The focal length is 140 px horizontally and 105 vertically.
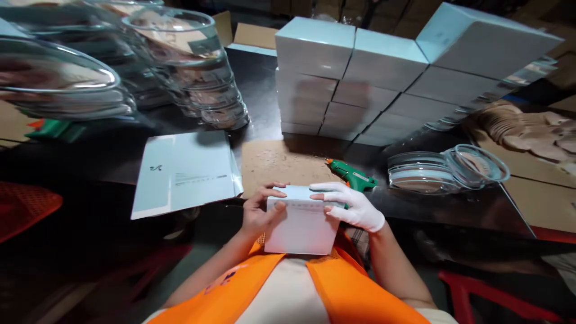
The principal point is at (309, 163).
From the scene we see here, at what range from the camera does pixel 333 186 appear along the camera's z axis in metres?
0.27

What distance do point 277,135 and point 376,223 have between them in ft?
1.47

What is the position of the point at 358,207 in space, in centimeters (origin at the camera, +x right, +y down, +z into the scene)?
(8.7, 10.4, 25.5)

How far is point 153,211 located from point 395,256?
52.0cm

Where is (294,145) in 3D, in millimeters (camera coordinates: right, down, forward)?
(-51, -82, 500)

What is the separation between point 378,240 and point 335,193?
153 mm

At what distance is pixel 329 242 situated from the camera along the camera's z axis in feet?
0.94

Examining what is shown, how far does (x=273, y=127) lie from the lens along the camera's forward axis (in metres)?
0.54

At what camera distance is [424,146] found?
693 millimetres

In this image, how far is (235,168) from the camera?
0.41 m

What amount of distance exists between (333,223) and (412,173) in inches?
11.99

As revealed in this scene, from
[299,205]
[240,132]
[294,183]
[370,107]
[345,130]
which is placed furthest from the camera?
[240,132]

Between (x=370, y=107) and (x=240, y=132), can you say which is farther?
(x=240, y=132)

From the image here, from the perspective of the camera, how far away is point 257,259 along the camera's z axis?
27.9cm

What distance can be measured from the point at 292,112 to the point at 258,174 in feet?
0.85

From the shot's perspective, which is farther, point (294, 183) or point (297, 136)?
point (297, 136)

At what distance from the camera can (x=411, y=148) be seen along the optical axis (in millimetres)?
736

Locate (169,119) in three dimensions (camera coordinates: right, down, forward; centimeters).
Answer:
(-52.0, -21.5, 53.1)

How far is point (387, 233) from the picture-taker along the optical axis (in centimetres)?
27.1

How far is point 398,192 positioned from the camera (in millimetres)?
456

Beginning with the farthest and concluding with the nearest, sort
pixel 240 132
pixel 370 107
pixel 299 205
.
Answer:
pixel 240 132 → pixel 370 107 → pixel 299 205

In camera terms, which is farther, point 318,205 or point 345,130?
point 345,130

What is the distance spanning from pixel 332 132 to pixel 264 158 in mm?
260
